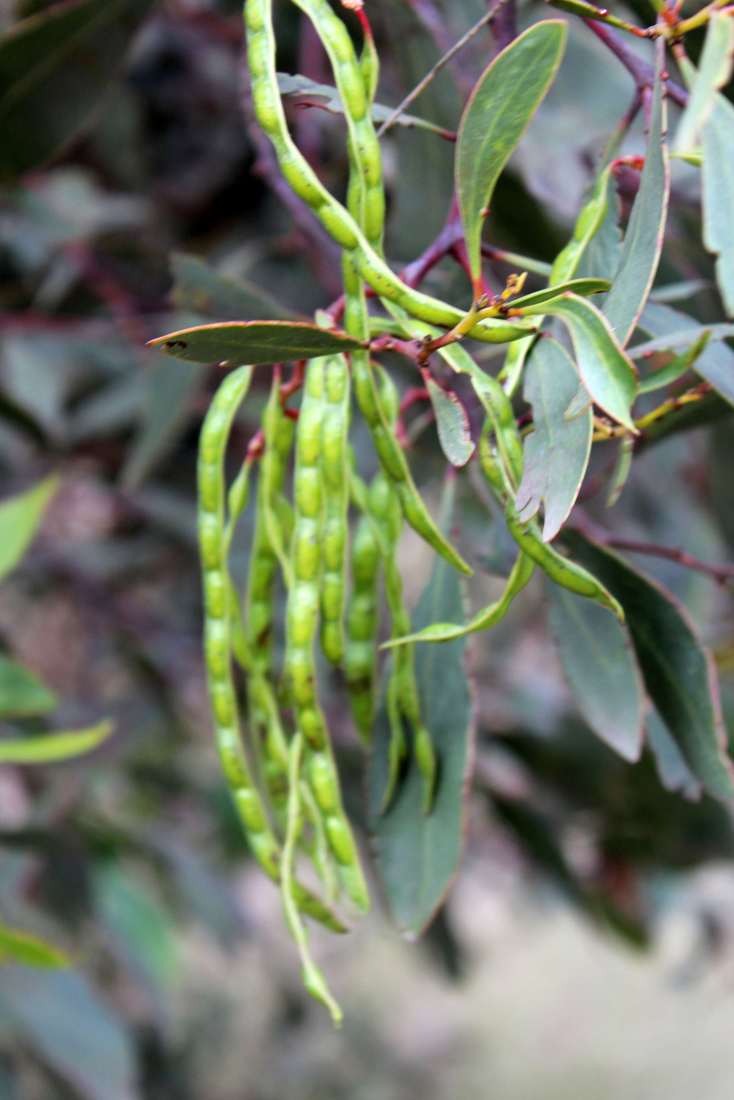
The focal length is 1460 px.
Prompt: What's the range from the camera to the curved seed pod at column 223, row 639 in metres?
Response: 0.237 m

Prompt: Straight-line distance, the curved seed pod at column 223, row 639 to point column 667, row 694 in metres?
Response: 0.078 m

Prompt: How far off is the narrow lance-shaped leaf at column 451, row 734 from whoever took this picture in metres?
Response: 0.252 m

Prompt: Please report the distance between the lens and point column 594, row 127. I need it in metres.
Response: 0.298 m

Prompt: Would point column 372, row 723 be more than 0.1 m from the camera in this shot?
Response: yes

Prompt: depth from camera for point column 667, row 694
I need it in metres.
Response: 0.255 m

